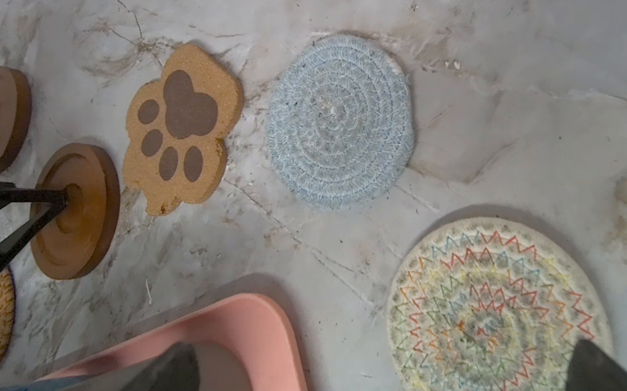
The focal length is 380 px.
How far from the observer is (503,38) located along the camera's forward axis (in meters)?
0.189

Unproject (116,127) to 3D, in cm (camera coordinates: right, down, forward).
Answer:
(-16.7, -5.9, 36.7)

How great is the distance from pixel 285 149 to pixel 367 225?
74mm

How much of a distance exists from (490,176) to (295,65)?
0.473 feet

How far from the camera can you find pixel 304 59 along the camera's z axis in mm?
255

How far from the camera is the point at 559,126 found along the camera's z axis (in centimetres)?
17.3

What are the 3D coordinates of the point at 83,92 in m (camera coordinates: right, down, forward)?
(-0.211, -0.094, 0.397)

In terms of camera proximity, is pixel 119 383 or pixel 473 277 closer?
pixel 473 277

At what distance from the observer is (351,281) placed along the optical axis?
237 mm

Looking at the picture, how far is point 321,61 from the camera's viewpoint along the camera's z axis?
0.247 meters

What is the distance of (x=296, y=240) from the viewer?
0.259m

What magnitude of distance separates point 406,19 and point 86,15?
1.118ft

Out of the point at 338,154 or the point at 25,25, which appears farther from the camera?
the point at 25,25

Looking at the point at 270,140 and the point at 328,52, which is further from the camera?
the point at 270,140

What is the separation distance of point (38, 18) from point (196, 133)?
292mm

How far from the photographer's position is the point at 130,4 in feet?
1.216

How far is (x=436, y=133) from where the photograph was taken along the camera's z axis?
21.0cm

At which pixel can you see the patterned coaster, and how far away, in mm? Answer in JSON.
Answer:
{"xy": [489, 332], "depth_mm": 188}
